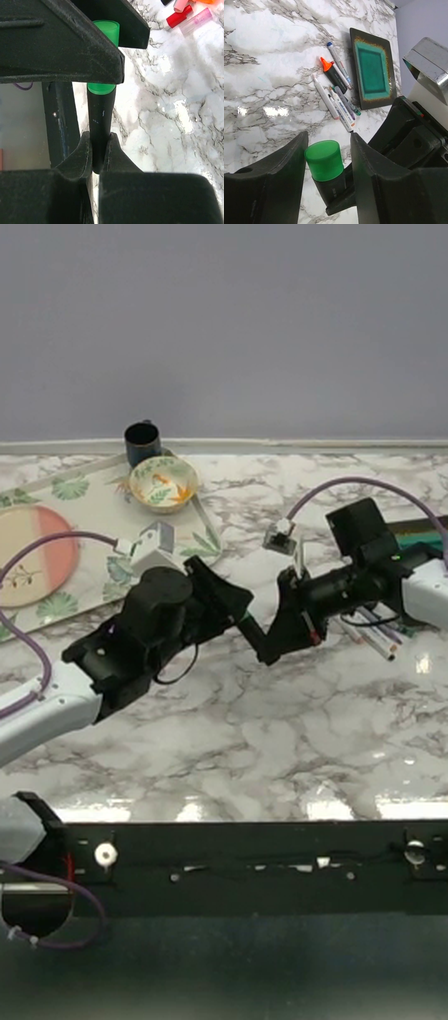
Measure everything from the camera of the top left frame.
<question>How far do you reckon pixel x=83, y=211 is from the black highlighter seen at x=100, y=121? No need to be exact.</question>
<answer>6 centimetres.</answer>
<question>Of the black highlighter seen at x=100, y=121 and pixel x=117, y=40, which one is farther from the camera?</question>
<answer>The black highlighter seen at x=100, y=121.</answer>
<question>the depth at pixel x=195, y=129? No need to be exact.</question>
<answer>23 centimetres.</answer>
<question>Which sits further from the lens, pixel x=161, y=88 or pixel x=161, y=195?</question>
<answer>Pixel x=161, y=88.</answer>
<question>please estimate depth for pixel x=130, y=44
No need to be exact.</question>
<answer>10 centimetres.</answer>
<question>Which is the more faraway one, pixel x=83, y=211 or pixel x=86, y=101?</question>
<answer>Pixel x=86, y=101.</answer>
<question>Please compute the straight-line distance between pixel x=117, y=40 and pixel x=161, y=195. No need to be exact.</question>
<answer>8 centimetres.</answer>
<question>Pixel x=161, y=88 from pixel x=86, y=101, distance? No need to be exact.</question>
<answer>17 centimetres.</answer>
